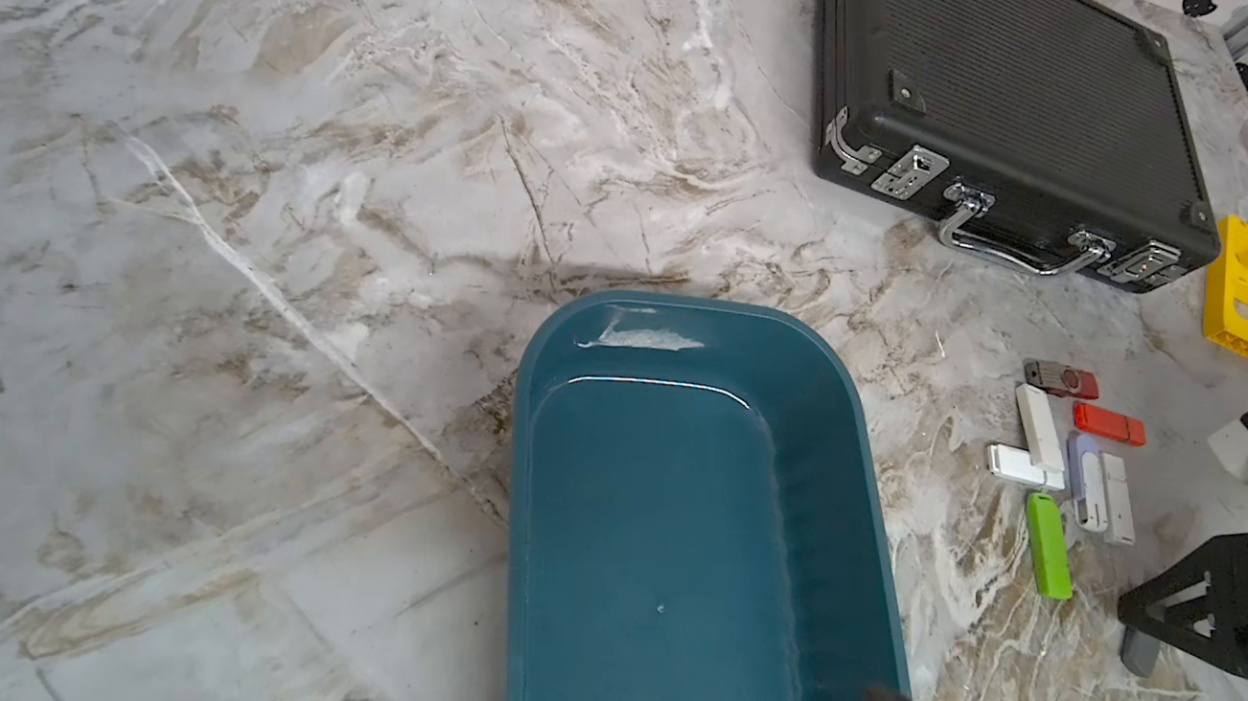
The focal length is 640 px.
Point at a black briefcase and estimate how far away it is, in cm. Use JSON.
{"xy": [1000, 104], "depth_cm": 41.8}
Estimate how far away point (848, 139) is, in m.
0.400
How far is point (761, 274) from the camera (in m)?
0.389
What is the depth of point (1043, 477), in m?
0.402
